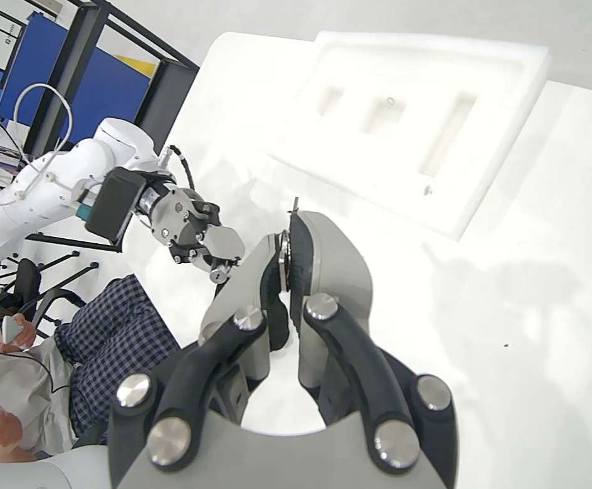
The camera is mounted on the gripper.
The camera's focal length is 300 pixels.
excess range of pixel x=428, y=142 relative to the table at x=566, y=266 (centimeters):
6.3
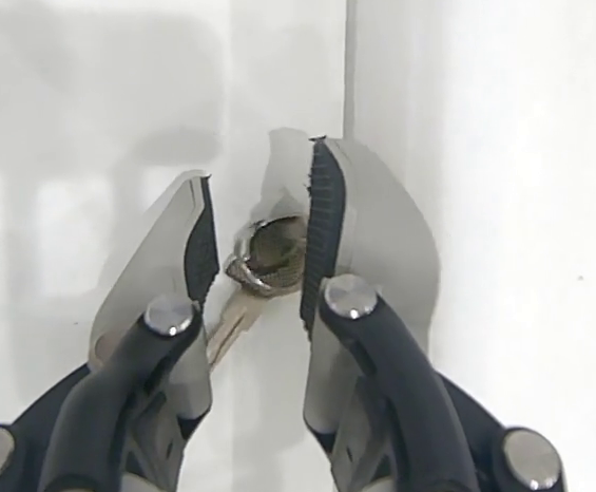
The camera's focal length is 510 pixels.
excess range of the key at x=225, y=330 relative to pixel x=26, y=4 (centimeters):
3.6
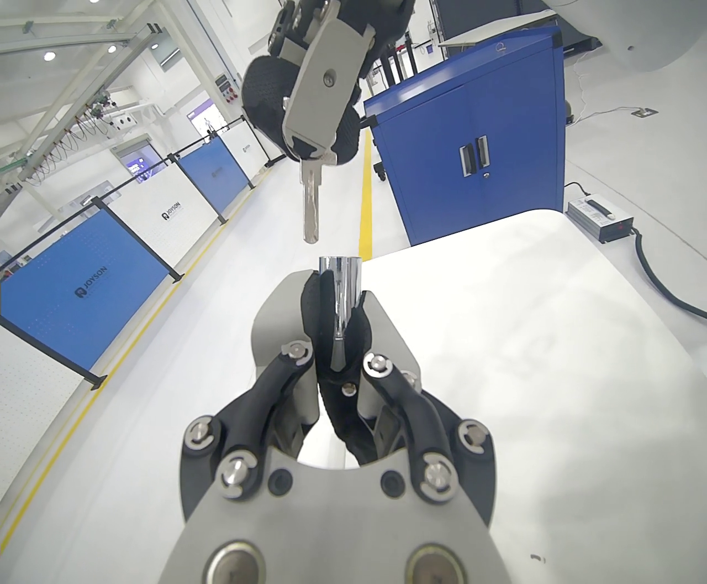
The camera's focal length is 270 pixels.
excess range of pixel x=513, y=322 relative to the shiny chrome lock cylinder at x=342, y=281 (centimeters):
25.9
